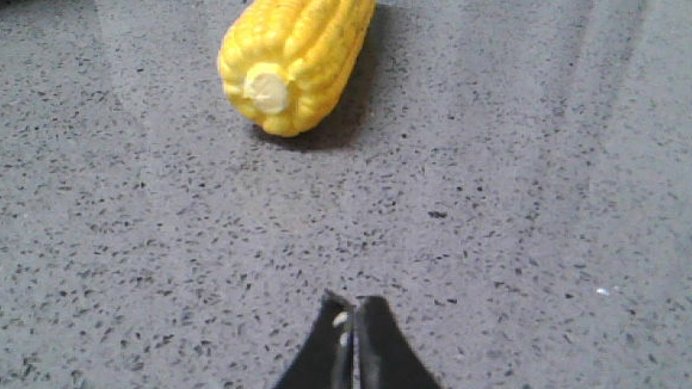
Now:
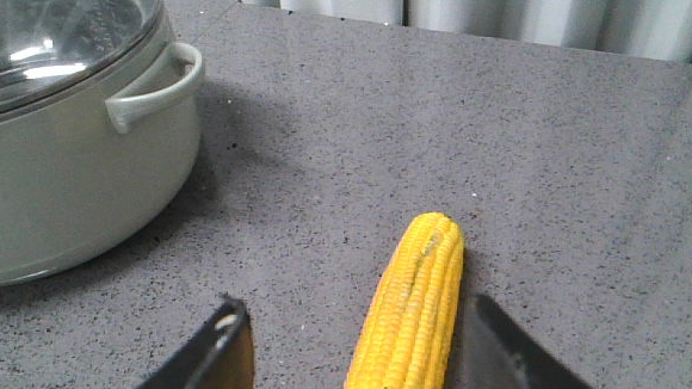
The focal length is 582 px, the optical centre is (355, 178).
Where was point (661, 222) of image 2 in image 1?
out of view
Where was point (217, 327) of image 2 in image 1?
on the gripper
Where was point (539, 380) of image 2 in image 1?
on the gripper
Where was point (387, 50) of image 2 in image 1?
out of view
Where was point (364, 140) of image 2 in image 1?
out of view
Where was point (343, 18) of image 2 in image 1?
out of view
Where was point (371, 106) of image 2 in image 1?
out of view
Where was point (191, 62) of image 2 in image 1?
out of view
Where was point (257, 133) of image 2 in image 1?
out of view
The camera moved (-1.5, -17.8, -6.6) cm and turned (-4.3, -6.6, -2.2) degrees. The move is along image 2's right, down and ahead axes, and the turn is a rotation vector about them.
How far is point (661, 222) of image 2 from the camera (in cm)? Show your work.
Match in image 1: out of view, so can't triangulate
Depth: about 42.1 cm
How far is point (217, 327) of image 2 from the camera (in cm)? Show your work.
Match in image 1: it moves with the camera, so can't triangulate
Depth: about 9.9 cm
